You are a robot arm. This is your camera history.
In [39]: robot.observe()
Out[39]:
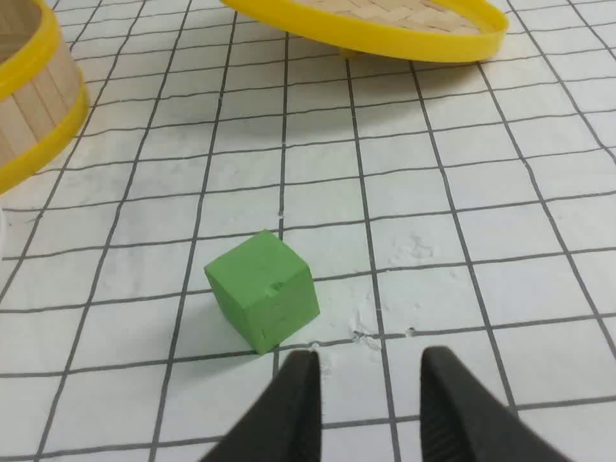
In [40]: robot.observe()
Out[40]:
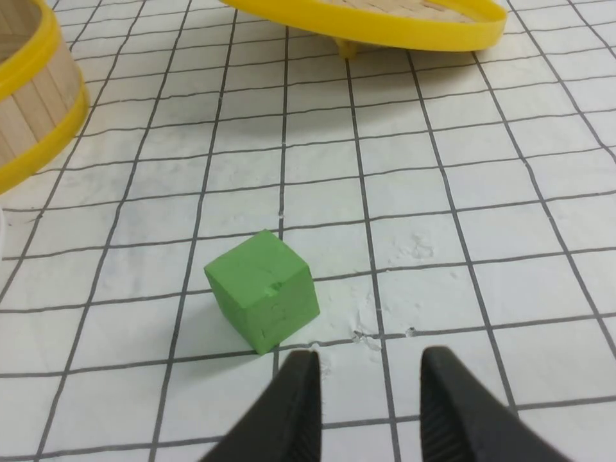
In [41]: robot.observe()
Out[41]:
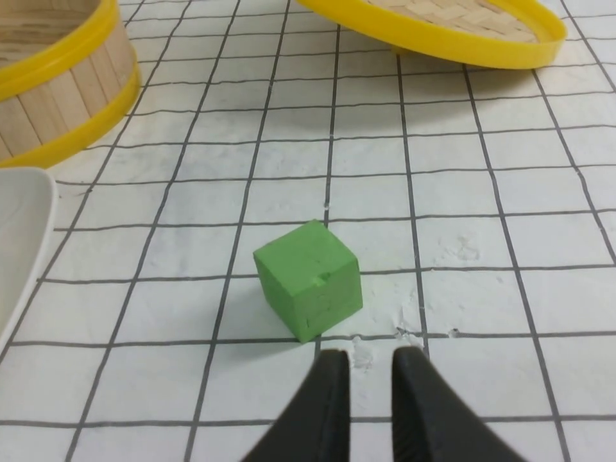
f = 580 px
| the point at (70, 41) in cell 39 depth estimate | 53cm |
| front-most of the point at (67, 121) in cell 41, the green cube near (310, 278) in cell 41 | the green cube near (310, 278) in cell 41 |
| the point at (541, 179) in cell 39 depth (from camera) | 31cm |
